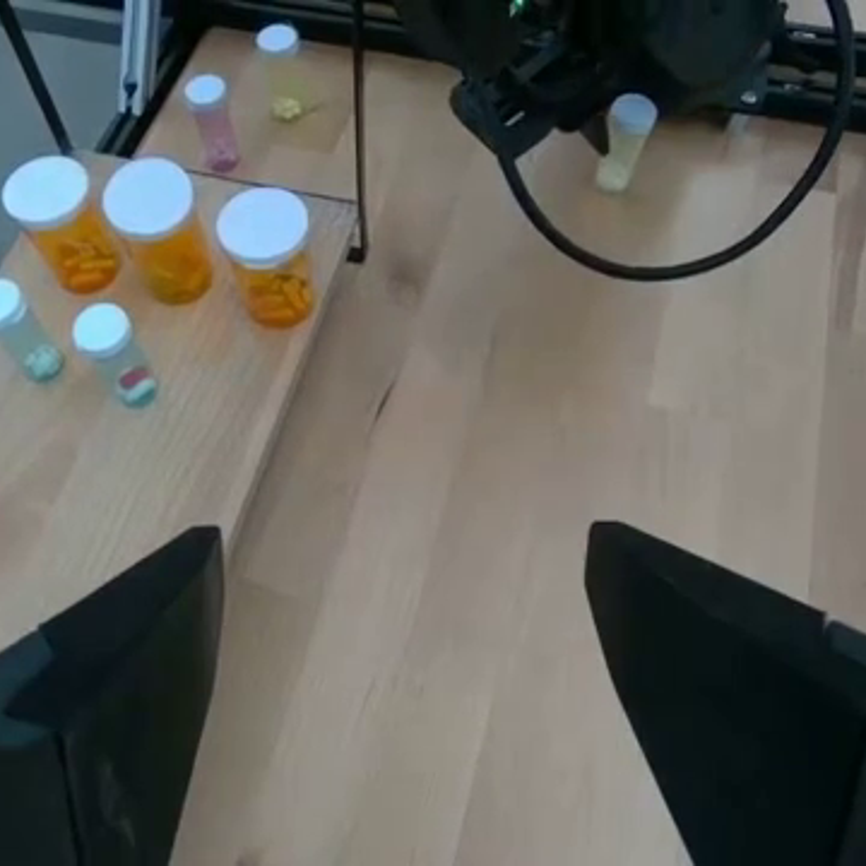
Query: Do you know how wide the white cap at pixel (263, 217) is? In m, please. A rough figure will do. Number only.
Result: 0.04
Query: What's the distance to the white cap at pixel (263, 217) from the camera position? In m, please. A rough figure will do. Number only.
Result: 0.38
